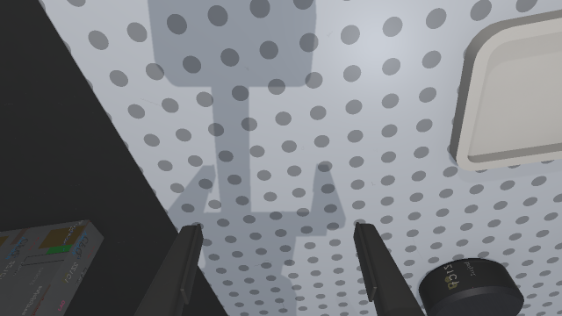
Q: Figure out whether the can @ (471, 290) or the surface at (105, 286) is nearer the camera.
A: the can @ (471, 290)
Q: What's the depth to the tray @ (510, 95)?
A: 193 millimeters
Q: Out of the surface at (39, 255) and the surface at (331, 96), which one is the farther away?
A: the surface at (39, 255)
